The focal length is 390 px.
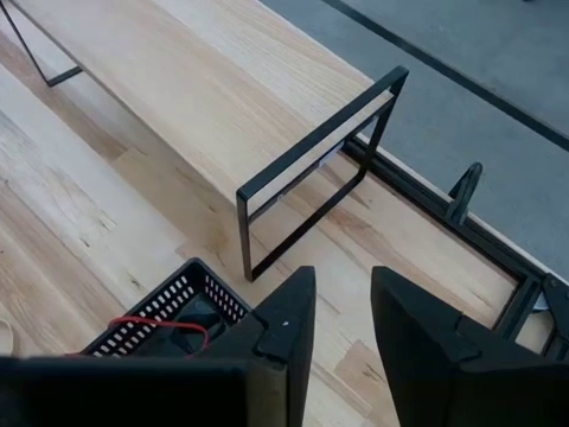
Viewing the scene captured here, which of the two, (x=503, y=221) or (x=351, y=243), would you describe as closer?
(x=351, y=243)

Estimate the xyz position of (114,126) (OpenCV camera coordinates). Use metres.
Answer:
(-0.224, -0.115, 0.521)

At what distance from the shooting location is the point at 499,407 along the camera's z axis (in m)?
0.045

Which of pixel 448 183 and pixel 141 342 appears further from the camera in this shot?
pixel 448 183

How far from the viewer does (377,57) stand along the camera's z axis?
191.3cm

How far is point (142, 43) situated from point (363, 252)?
322 mm

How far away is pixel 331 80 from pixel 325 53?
0.125ft

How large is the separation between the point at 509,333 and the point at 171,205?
406 millimetres

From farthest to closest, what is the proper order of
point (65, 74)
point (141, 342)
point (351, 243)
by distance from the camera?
point (65, 74)
point (351, 243)
point (141, 342)

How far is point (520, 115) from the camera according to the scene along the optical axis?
1786mm

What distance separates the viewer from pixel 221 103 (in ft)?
1.161

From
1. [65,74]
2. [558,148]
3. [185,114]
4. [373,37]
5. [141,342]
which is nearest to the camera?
[185,114]

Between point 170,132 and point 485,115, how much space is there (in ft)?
5.993

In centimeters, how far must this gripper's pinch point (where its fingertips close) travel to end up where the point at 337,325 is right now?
32.0

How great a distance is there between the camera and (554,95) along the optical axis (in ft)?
6.131

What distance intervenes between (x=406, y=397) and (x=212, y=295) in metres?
0.340

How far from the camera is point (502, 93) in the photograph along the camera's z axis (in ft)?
6.067

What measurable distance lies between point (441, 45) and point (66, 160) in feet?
6.669

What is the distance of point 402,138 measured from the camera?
1.679 meters

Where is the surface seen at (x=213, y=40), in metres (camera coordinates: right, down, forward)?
(-0.071, -0.174, 0.393)

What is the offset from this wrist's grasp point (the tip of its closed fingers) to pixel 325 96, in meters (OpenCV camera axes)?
(0.022, -0.130, 0.258)

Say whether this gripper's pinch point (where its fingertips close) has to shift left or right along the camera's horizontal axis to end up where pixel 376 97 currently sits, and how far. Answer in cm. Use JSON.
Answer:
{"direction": "right", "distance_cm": 6.8}

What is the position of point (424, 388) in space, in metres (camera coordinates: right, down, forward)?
(0.025, 0.032, 0.067)

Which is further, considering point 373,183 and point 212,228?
point 373,183

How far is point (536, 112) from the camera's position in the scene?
1.806 metres

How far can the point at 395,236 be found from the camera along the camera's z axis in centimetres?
46.5

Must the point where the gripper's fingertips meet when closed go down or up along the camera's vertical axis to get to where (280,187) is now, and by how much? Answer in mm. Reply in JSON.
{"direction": "up", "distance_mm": 39}
